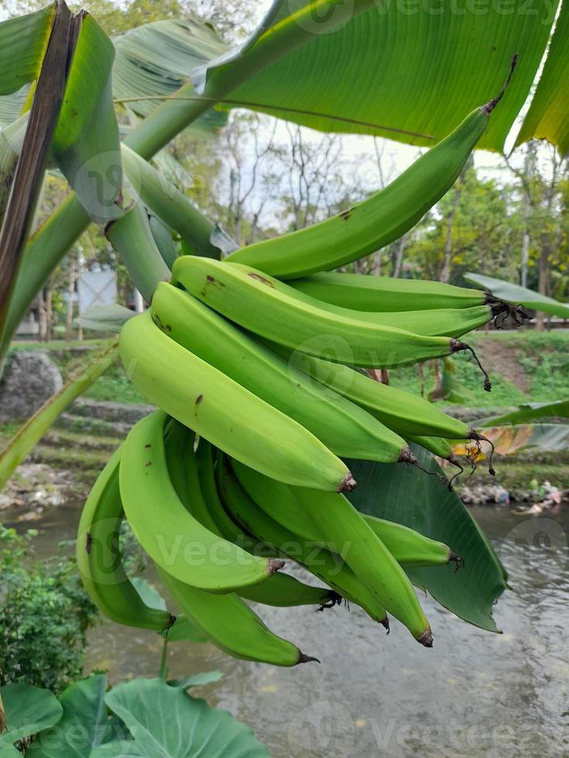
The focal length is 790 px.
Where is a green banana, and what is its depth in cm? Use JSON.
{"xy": [301, 318], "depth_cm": 56.5}
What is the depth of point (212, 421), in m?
0.522
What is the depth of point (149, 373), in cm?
55.0
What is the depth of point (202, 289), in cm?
59.2
